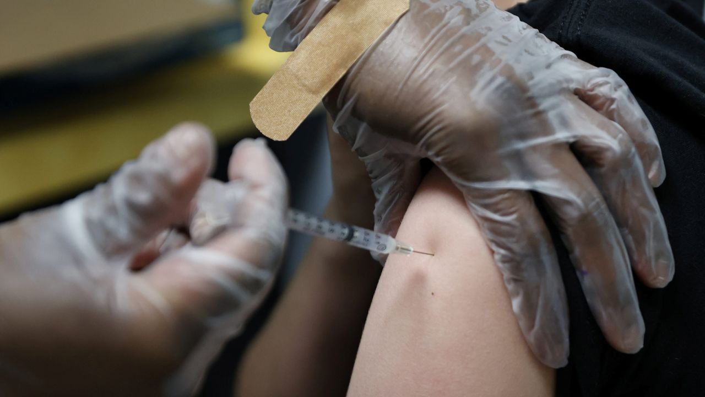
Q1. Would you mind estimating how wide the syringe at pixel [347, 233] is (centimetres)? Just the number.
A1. 0.8

